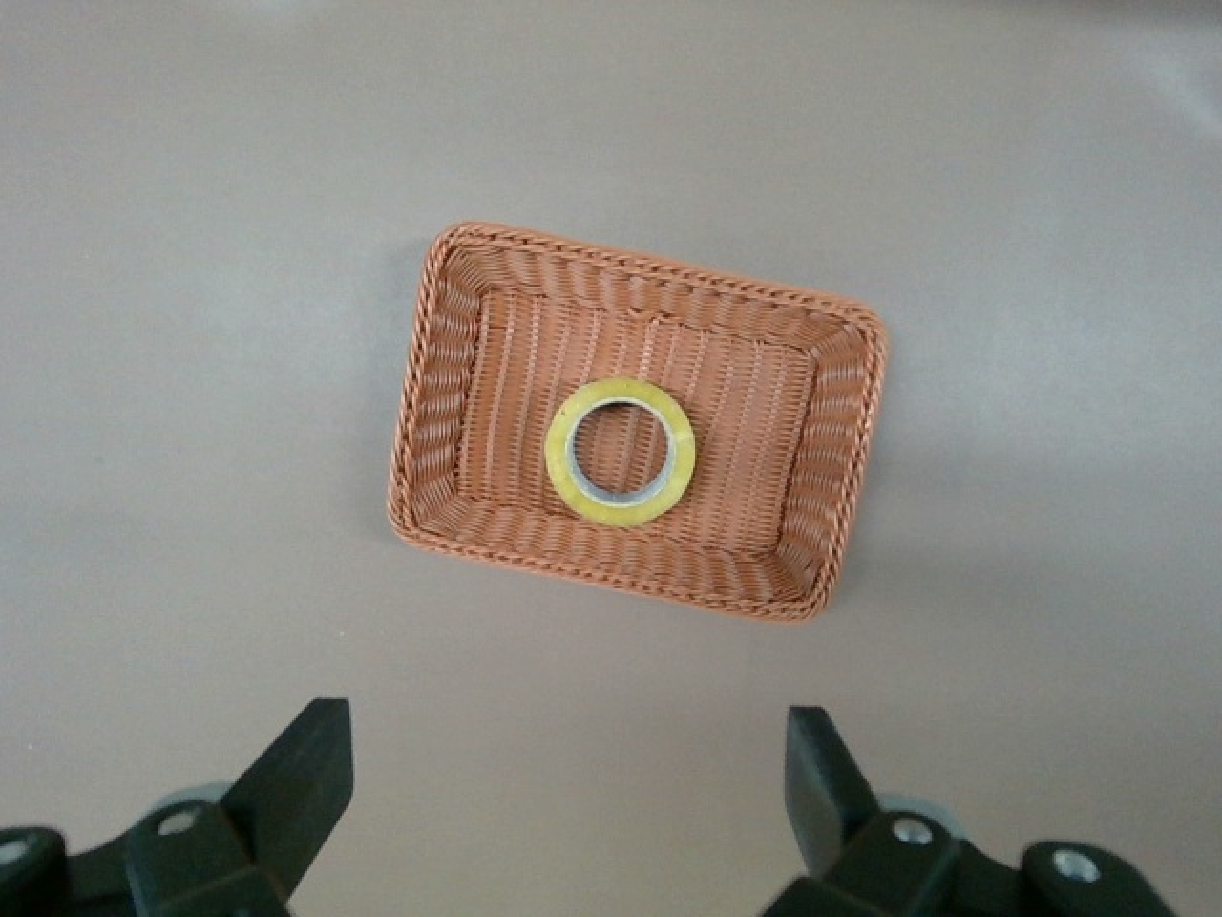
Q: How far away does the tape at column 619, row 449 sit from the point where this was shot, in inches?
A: roughly 24.0 in
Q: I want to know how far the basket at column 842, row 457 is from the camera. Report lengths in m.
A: roughly 0.555 m
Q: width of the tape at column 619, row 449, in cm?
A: roughly 11.5 cm
